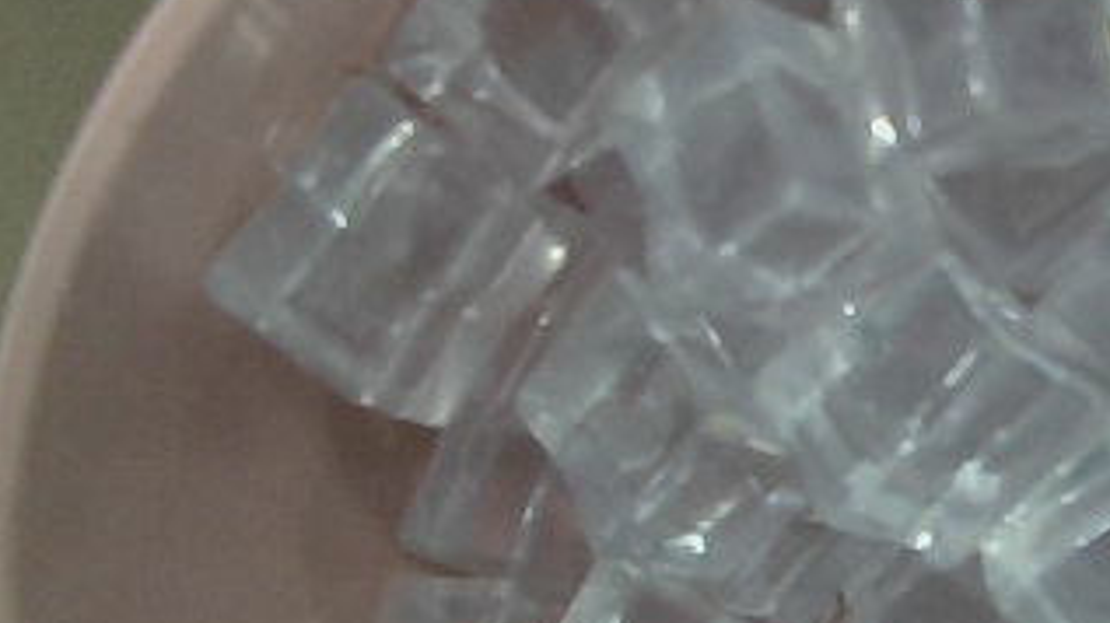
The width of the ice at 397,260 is 0.025 m.
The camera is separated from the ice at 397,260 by 0.147 m.
